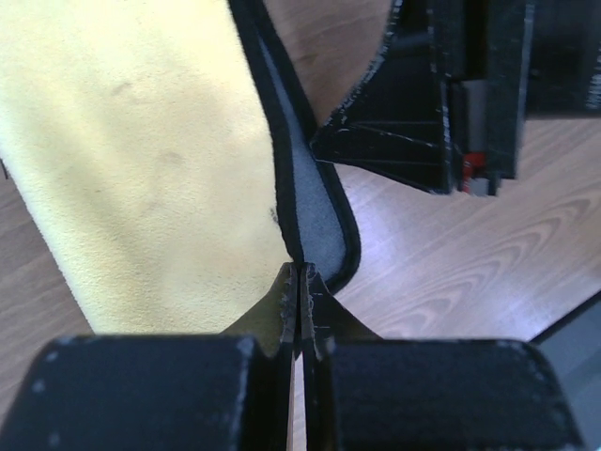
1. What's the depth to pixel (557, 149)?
Maybe 26.4 cm.
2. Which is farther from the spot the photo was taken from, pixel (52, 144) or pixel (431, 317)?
It would be pixel (431, 317).
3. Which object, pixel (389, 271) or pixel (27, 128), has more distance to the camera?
Pixel (389, 271) is farther.
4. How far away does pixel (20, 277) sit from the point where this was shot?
The depth is 18.7 cm.
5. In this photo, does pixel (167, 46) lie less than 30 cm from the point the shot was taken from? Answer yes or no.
Yes.
